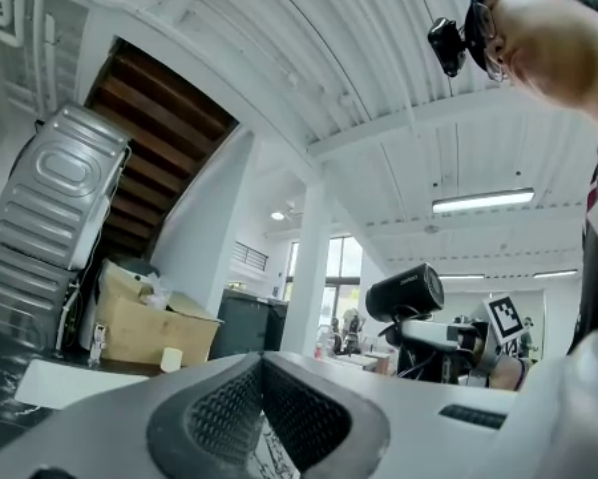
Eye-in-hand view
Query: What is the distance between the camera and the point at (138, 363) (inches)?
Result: 23.2
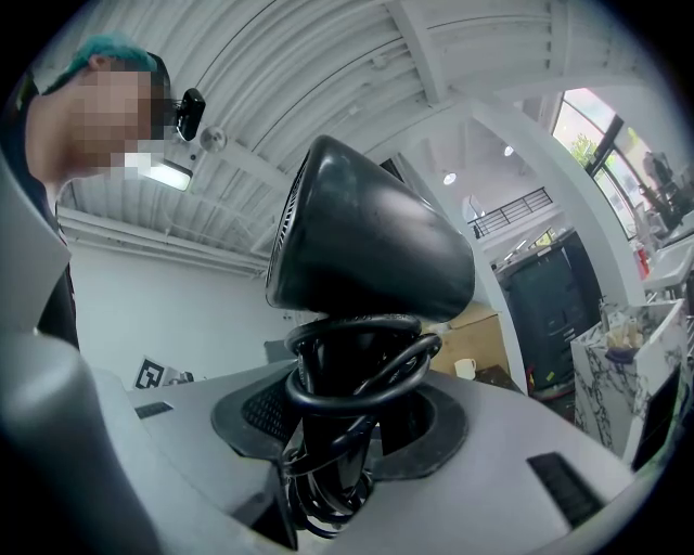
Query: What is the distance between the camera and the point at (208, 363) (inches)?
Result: 58.0
